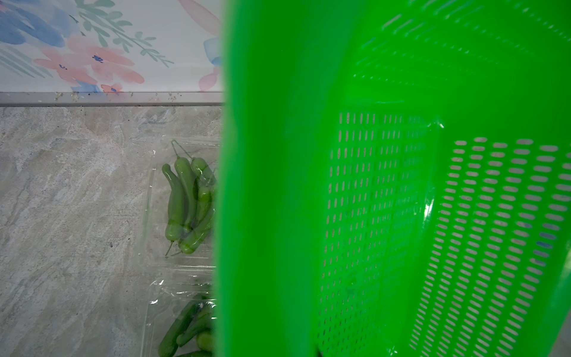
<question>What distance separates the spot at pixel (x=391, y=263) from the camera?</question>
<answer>Approx. 21.4 cm.</answer>
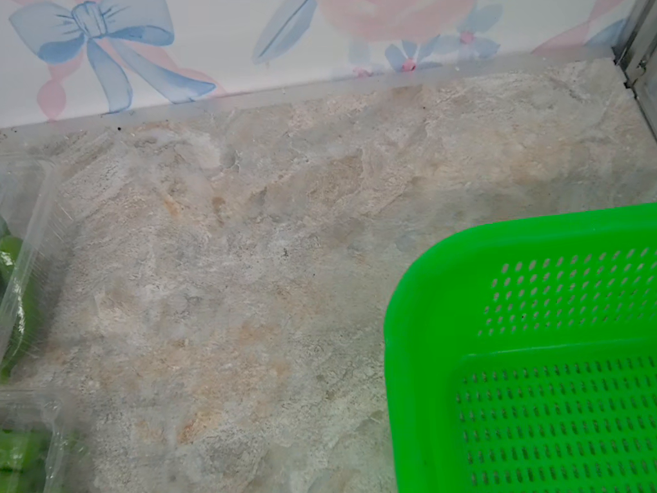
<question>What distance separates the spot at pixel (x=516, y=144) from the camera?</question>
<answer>Approx. 39.8 cm.</answer>
